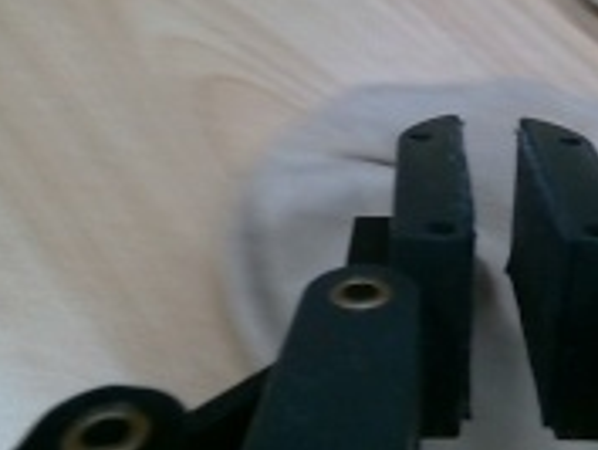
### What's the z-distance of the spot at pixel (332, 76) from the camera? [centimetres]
15.7 cm

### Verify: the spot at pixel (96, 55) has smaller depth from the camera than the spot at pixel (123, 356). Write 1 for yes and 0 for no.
0

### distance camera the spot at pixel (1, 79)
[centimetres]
16.3 cm

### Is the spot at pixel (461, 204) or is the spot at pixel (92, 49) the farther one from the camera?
the spot at pixel (92, 49)

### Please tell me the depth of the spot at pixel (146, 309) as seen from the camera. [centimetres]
13.5 cm

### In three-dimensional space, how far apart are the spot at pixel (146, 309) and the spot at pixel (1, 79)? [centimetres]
6.4 cm

